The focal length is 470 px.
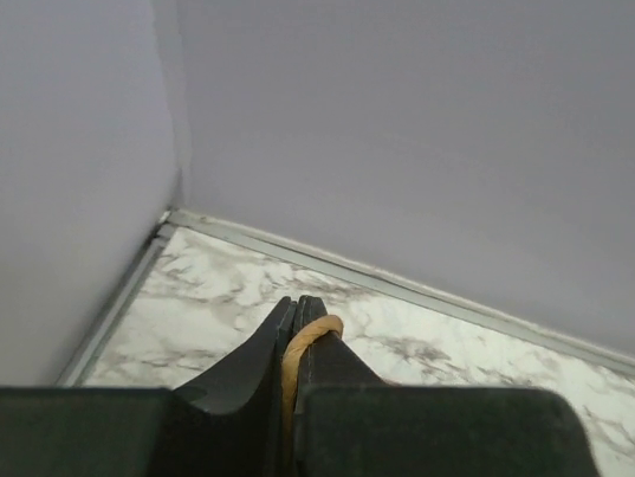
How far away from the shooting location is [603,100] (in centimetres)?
45.2

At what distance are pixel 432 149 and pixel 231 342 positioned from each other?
0.347 m

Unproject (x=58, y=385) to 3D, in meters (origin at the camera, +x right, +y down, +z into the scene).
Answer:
(-0.298, 0.169, 0.528)

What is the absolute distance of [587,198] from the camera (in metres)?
0.539

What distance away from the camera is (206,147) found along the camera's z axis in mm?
632

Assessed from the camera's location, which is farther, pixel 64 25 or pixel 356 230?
pixel 356 230

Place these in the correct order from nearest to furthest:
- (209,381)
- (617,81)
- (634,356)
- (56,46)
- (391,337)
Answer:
(209,381)
(56,46)
(617,81)
(391,337)
(634,356)

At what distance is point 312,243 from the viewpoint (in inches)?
28.39

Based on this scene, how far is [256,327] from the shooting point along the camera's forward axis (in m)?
0.619

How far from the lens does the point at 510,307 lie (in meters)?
0.716

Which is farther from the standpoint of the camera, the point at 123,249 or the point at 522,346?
the point at 522,346

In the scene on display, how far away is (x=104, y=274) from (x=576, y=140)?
56.2 centimetres

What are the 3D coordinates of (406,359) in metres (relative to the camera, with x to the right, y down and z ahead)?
(0.122, 0.167, 0.635)

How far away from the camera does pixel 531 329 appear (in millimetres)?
711

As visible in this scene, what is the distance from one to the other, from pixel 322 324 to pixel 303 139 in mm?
490

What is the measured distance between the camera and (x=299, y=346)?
9.9 cm

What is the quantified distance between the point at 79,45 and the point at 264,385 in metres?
0.403

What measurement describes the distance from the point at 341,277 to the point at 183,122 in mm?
311

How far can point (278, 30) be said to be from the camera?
48.6 centimetres

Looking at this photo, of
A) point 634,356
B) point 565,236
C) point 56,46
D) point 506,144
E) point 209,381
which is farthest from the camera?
point 634,356

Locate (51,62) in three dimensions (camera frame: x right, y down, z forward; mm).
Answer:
(-205, -135, 357)

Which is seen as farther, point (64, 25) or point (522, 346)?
point (522, 346)

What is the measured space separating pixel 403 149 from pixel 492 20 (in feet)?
0.558
